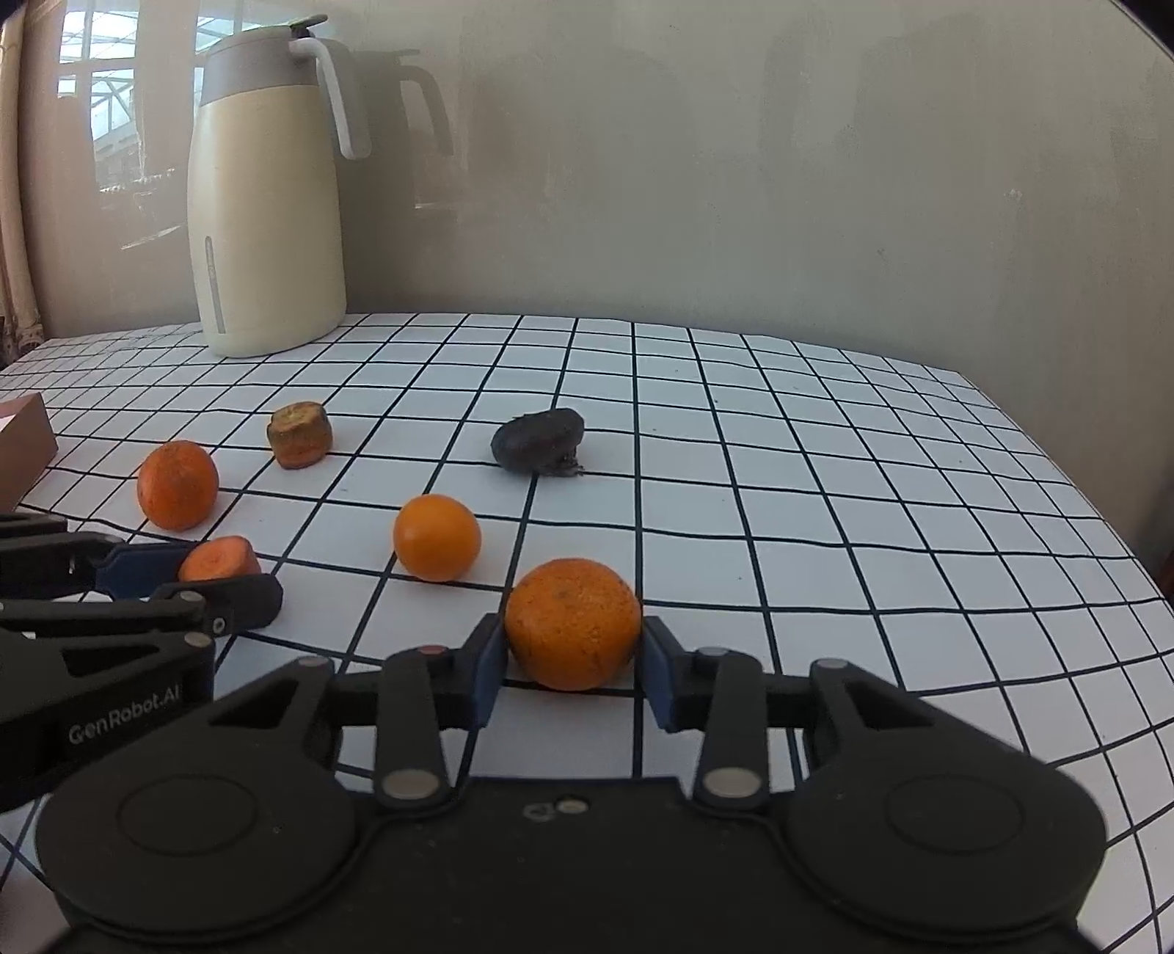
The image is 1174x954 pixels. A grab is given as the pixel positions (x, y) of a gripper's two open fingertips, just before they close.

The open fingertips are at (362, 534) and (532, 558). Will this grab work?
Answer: Yes

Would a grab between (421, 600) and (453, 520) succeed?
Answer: Yes

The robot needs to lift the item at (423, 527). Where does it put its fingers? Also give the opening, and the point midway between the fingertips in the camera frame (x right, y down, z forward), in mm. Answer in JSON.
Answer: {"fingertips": [[335, 579], [536, 531]], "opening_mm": 78, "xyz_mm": [-49, 21, 195]}

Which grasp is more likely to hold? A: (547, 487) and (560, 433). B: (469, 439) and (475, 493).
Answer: A

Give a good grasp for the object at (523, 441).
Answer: [[468, 458], [603, 461]]

